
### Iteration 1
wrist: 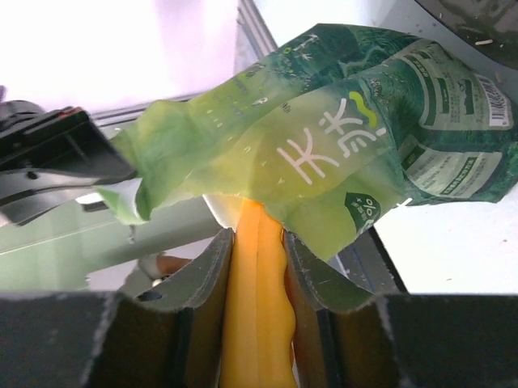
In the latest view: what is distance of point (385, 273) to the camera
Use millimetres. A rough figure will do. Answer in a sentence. The depth at point (385, 273) is 430 millimeters.

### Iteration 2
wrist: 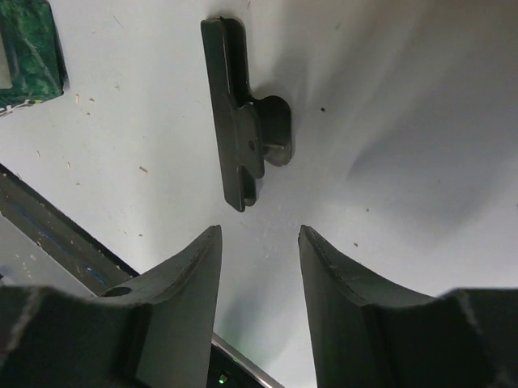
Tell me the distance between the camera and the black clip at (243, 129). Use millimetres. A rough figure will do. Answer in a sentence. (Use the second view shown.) The black clip at (243, 129) sits 155 millimeters from the camera.
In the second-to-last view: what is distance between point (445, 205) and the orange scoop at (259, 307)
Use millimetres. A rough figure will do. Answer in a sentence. As the crow flies, point (445, 205) to the orange scoop at (259, 307) is 281 millimeters.
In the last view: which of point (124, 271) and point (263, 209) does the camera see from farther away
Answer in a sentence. Comparing how far point (124, 271) and point (263, 209) are from the camera, the farther is point (124, 271).
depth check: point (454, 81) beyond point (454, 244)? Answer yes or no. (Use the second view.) no
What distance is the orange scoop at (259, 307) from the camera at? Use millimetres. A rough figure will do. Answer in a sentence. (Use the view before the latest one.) The orange scoop at (259, 307) has a depth from the camera of 90 millimeters.
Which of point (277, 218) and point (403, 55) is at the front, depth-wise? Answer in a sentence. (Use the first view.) Looking at point (277, 218) and point (403, 55), what sits nearer the lens is point (277, 218).
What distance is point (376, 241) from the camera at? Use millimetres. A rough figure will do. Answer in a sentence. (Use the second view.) The depth at point (376, 241) is 161 millimeters.
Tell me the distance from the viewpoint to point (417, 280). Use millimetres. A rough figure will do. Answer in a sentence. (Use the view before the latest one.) Point (417, 280) lies at roughly 372 millimeters from the camera.
